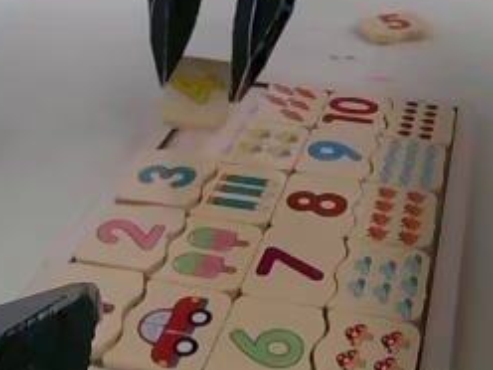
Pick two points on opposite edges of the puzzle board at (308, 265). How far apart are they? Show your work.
Real size ≈ 12.5 cm
Edges: (72, 237), (457, 283)
Apparent size = √((457 − 72)² + (283 − 237)²) = 388 px
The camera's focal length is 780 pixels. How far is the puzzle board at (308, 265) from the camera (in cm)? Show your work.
Depth = focal length × real size / apparent size = 780 × 12.5 / 388 = 25.1 cm
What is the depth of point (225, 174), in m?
0.288
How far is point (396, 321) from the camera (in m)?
0.226
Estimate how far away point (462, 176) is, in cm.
29.7
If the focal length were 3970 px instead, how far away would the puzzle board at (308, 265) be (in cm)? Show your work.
Depth = focal length × real size / apparent size = 3970 × 12.5 / 388 = 127.9 cm
